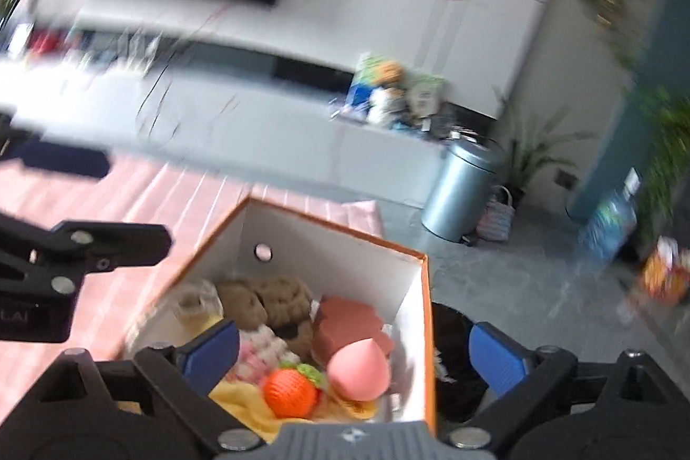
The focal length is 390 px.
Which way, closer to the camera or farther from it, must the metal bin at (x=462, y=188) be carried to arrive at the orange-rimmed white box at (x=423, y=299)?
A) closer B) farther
A
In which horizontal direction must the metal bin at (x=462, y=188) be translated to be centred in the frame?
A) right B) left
B
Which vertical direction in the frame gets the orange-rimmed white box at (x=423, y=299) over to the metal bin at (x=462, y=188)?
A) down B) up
B
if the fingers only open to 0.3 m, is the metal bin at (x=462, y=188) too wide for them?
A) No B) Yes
A
